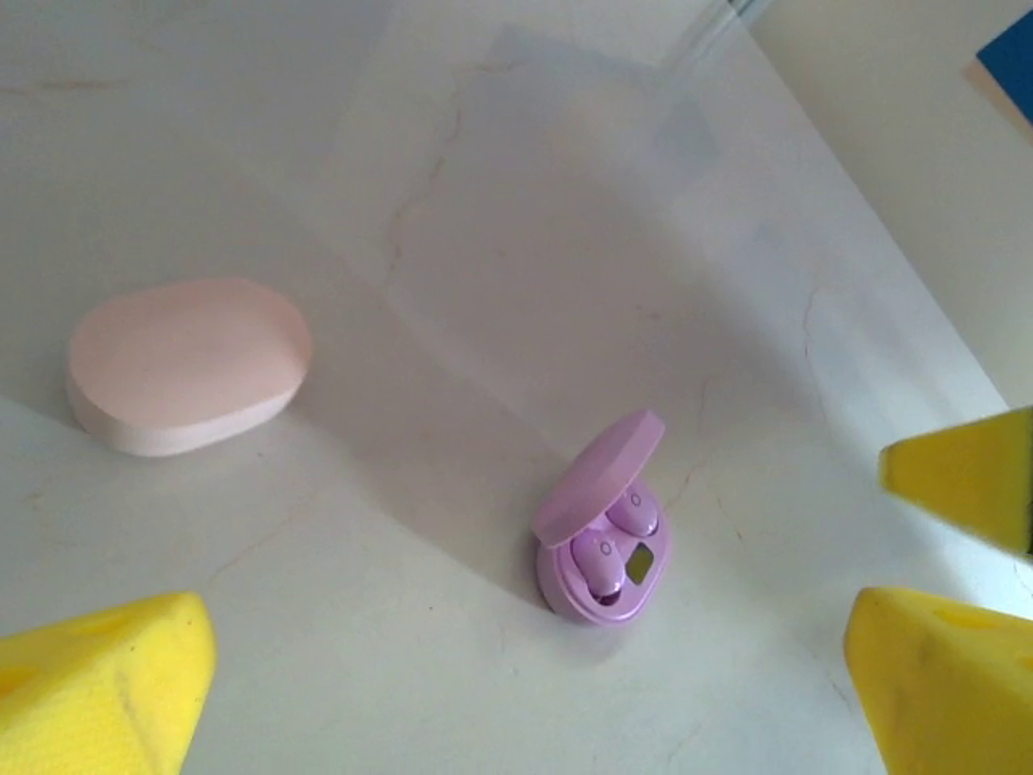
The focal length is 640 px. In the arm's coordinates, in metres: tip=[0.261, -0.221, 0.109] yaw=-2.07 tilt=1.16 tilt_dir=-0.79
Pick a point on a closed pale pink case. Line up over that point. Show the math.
Closed pale pink case: at (188, 362)
Where the gripper would land: (322, 711)
Gap right in the image ≈ -0.055 m
Gap up in the image ≈ 0.070 m
Image right, in the arm's axes = (cos(yaw), sin(yaw)) = (cos(-2.07), sin(-2.07)) = (-0.479, -0.878)
Image up, in the arm's axes = (-sin(yaw), cos(yaw)) = (0.878, -0.479)
Move = gap right × image right + gap up × image up = -0.055 × (-0.479, -0.878) + 0.070 × (0.878, -0.479) = (0.088, 0.015) m
Goal = tip + move = (0.261, -0.221) + (0.088, 0.015) = (0.349, -0.206) m
Length of the move = √(0.088² + 0.015²) = 0.089 m
Already lined up (within 0.02 m)? 0.089 ≥ 0.02, so no
